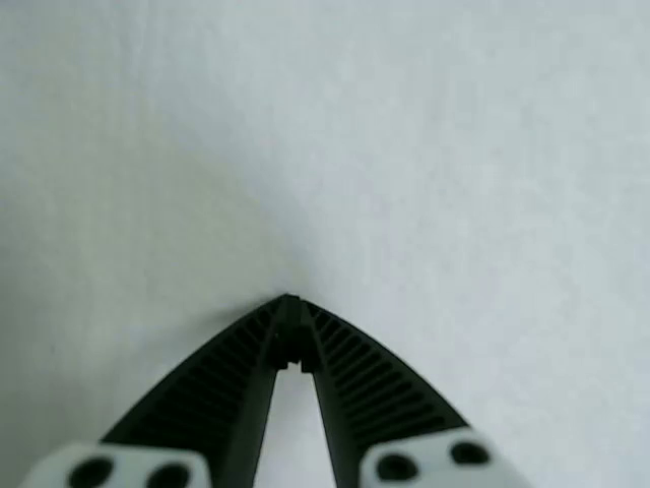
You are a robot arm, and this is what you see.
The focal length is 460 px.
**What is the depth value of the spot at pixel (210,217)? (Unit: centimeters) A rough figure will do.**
~12 centimeters

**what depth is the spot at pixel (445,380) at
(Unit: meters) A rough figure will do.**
~0.13 meters

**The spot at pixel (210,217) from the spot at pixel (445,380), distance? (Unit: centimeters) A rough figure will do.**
~8 centimeters

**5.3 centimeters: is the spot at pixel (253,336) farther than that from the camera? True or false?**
true

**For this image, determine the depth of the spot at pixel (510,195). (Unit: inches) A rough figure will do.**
~5 inches

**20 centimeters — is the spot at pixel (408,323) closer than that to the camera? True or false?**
true

